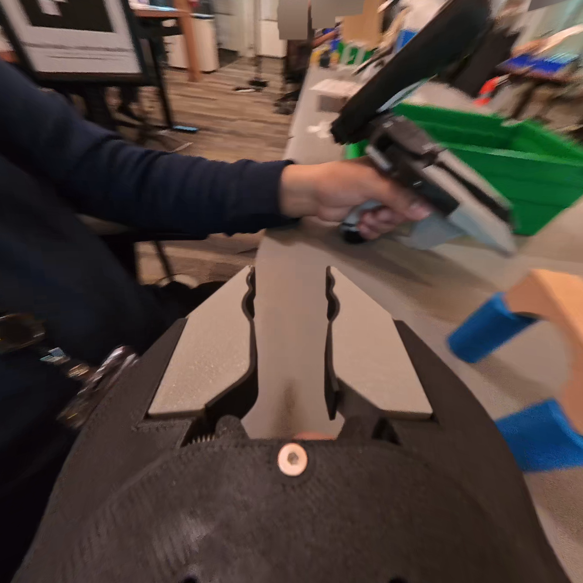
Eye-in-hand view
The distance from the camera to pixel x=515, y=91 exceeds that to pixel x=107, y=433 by 316.8 centimetres.
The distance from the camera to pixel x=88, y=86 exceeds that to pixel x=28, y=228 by 32.9 centimetres.
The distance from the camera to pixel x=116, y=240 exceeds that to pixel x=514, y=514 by 34.7 centimetres.
